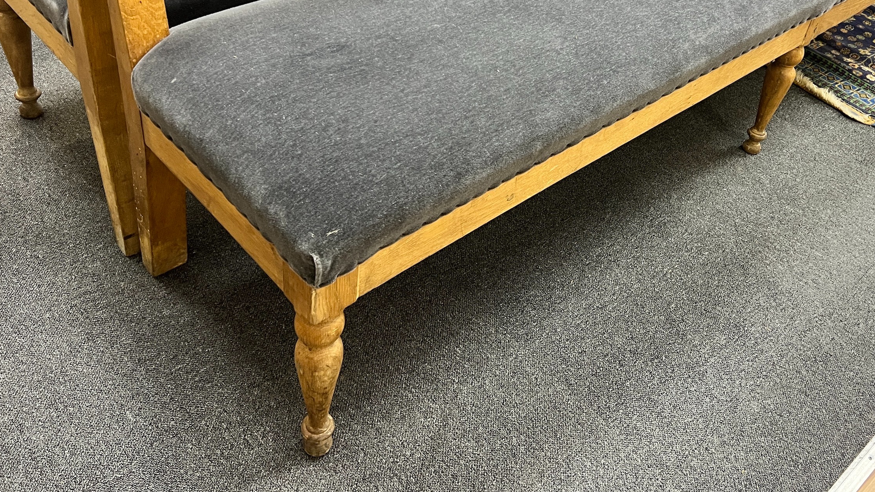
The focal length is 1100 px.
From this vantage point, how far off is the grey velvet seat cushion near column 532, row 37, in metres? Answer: 2.72 m from the camera.
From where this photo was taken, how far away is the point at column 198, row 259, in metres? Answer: Somewhere near 3.01 m.
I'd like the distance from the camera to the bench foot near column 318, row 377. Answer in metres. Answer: About 2.41 m from the camera.
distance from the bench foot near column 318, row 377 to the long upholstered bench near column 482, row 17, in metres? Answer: Around 0.96 m, point to point.
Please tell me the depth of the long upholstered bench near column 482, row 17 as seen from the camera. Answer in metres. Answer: That's 2.76 m.
